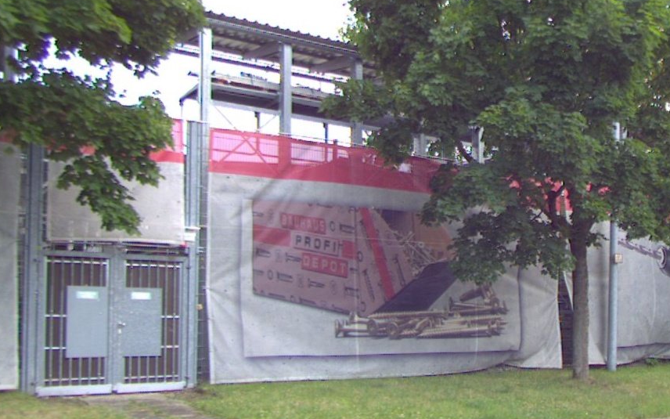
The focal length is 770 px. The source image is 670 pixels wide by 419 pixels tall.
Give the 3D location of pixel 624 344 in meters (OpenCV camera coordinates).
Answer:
(6.70, 2.96, 17.00)

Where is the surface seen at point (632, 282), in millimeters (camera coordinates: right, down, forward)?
(6820, 1571, 17000)

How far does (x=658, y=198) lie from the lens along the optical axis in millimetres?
11588

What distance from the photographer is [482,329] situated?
48.6 ft

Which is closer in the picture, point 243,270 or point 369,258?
point 243,270

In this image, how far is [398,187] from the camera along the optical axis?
14.4m

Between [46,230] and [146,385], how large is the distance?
2631 millimetres

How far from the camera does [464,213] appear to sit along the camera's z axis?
13132 mm

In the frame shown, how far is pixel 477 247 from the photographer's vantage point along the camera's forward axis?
1194 centimetres

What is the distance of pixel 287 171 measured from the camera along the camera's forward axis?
13.4m

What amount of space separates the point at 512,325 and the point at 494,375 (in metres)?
2.72

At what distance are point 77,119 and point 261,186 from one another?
3969 millimetres

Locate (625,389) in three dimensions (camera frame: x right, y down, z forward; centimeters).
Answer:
(447, 263, 1126)

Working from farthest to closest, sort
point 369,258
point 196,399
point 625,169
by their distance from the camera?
point 369,258
point 625,169
point 196,399

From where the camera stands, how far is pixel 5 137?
11.5 metres

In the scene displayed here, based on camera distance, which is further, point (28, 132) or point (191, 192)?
point (191, 192)

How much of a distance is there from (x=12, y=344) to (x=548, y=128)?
7.89 metres

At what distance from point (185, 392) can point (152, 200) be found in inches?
112

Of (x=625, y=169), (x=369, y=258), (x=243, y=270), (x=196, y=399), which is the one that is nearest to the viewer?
(x=196, y=399)

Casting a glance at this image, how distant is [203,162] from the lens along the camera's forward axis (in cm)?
1285

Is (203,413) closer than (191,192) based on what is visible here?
Yes

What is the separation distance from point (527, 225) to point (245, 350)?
16.1 feet

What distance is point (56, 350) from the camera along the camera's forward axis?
11.6m
